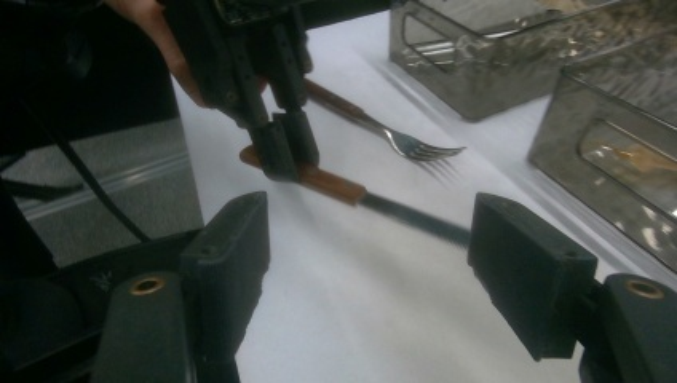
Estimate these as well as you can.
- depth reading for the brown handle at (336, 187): 0.21 m
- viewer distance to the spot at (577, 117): 0.22 m
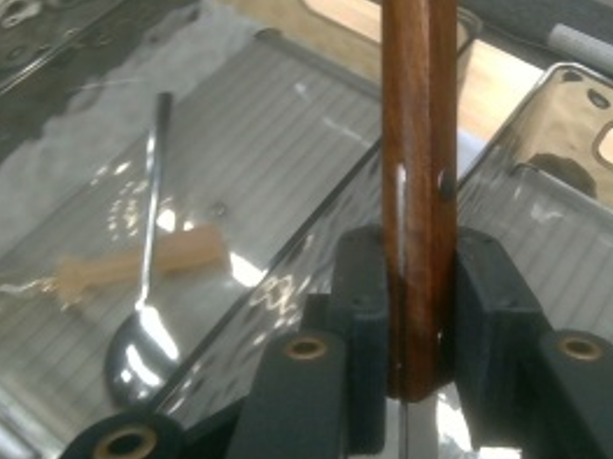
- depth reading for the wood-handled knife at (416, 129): 0.08 m
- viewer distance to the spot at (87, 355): 0.25 m
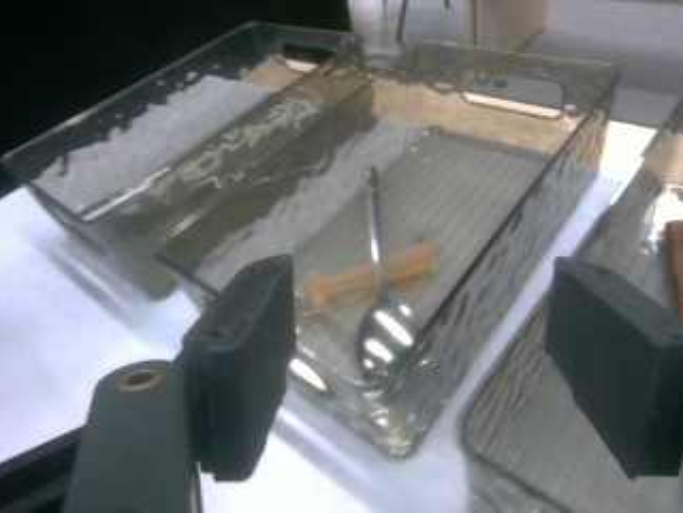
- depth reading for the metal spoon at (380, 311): 0.28 m
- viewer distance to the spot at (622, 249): 0.26 m
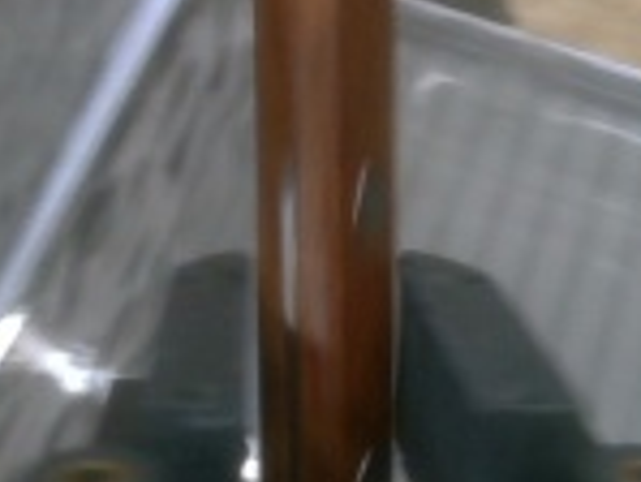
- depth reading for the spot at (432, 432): 0.08 m
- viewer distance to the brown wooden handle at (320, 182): 0.09 m
